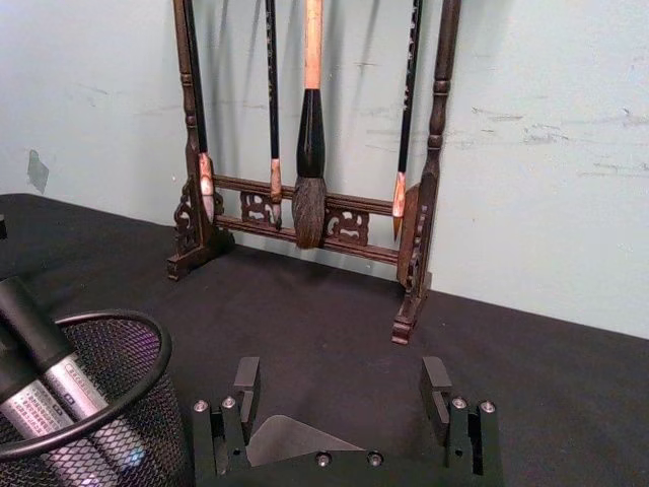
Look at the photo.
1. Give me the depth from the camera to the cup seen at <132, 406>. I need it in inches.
around 6.0 in
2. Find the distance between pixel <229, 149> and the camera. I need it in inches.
around 18.8 in
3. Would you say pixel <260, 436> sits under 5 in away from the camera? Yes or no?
no
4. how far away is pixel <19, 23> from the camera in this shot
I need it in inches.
around 22.7 in
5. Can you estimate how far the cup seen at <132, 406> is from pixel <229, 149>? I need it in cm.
around 37.3 cm
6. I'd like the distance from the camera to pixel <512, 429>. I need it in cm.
around 25.4 cm
